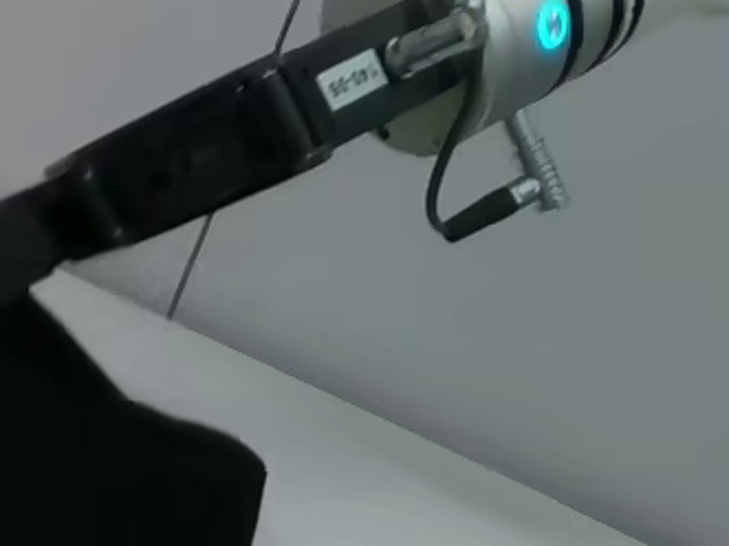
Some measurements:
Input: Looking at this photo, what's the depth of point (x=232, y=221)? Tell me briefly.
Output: Around 32.7 in.
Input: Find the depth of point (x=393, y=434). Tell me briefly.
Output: About 31.3 in.
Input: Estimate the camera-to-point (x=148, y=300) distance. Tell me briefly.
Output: About 33.2 in from the camera.
